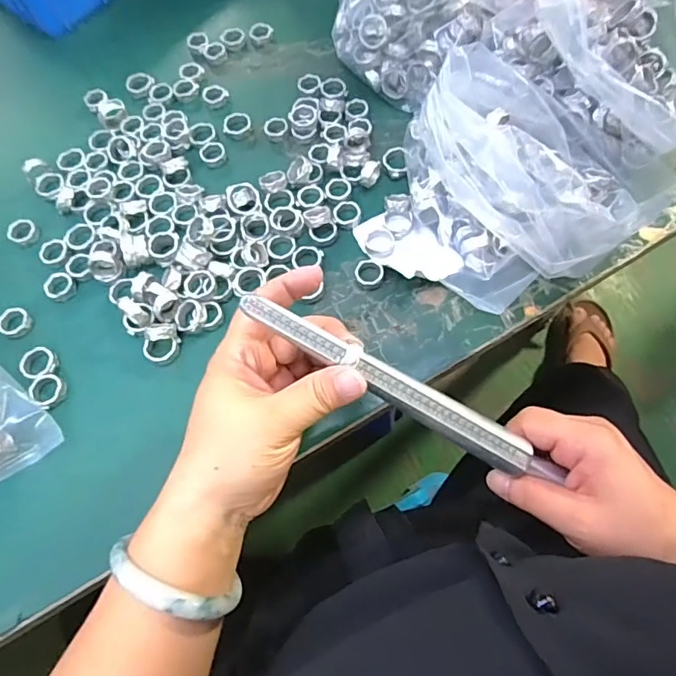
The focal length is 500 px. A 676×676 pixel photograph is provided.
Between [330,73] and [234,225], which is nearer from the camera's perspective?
[234,225]

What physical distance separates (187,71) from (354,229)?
0.224 meters

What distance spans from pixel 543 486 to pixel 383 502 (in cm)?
75.9

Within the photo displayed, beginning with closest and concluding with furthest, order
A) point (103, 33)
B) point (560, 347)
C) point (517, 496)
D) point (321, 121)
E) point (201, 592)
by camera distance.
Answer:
1. point (201, 592)
2. point (517, 496)
3. point (321, 121)
4. point (103, 33)
5. point (560, 347)

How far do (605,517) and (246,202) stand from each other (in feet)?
1.013

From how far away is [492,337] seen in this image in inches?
13.14

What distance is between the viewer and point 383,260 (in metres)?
0.352

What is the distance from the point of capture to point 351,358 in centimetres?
25.1

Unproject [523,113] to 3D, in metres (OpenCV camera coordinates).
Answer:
(0.126, -0.152, 0.329)

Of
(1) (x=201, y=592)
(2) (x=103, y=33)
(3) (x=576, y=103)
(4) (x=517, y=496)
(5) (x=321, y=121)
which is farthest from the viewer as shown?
(2) (x=103, y=33)

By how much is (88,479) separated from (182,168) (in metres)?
0.239

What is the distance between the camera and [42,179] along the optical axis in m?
0.405

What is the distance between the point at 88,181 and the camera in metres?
0.398

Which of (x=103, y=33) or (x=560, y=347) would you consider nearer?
(x=103, y=33)

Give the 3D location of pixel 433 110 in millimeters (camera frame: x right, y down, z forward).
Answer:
(63, -149, 320)

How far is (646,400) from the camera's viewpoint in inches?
41.45

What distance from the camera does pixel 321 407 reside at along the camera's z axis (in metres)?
0.247

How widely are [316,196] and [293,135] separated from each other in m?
0.065

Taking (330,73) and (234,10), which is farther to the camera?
(234,10)

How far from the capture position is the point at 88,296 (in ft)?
1.209

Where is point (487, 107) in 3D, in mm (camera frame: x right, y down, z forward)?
(101, -155, 327)

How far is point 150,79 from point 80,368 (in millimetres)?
267

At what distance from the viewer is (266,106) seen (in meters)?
0.421
